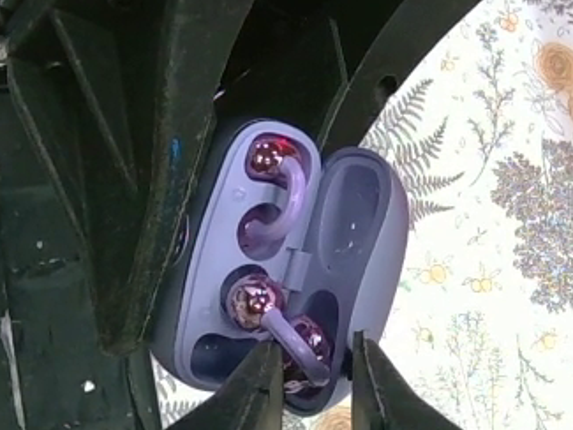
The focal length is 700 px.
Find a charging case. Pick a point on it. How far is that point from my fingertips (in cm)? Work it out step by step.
Where the fingertips would meet: pixel (316, 354), depth: about 14.9 cm
Charging case: pixel (335, 266), depth: about 15.7 cm
Forward = object depth - fingertip depth = 15.7 - 14.9 = 0.8 cm
Right of the fingertips: about 0.4 cm
Down from the fingertips: about -1.9 cm
Distance = sqrt(forward^2 + right^2 + down^2) = sqrt(0.8^2 + 0.4^2 + (-1.9)^2) = 2.1 cm
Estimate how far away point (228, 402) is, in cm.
10.5
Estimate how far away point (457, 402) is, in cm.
46.3
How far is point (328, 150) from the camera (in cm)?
17.3
